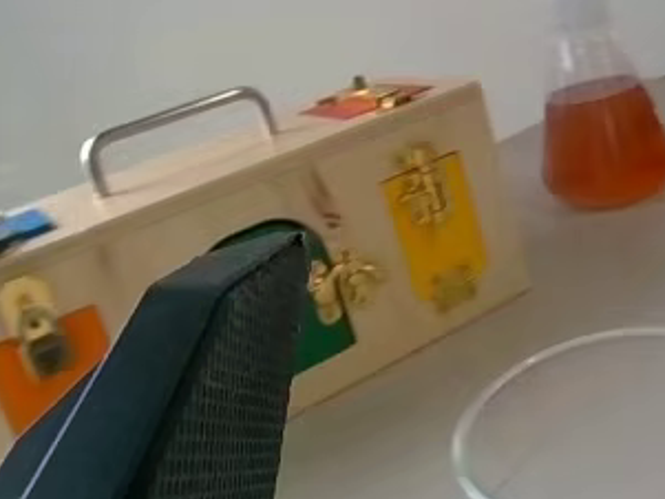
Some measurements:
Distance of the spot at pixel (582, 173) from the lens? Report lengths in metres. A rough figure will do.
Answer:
0.56
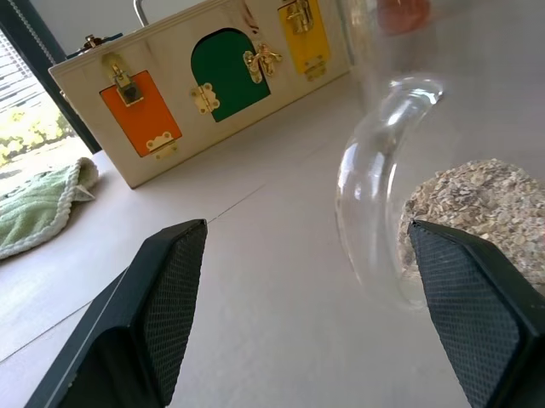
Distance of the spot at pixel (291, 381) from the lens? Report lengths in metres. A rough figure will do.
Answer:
0.13
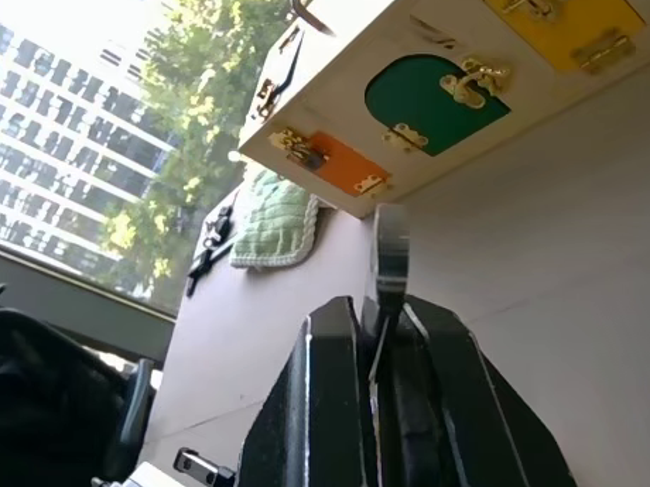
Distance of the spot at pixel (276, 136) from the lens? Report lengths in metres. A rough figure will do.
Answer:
0.42
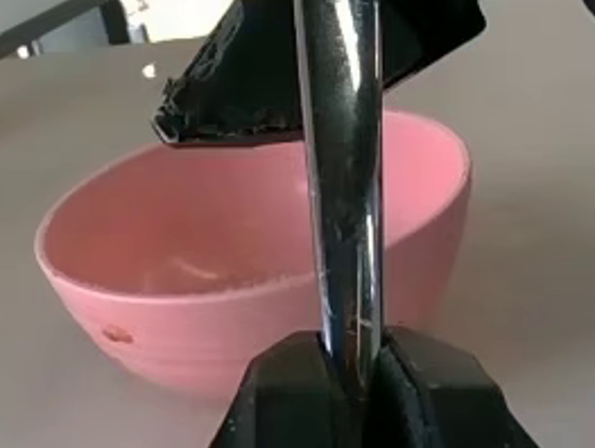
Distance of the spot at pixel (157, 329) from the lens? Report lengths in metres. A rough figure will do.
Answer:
0.22
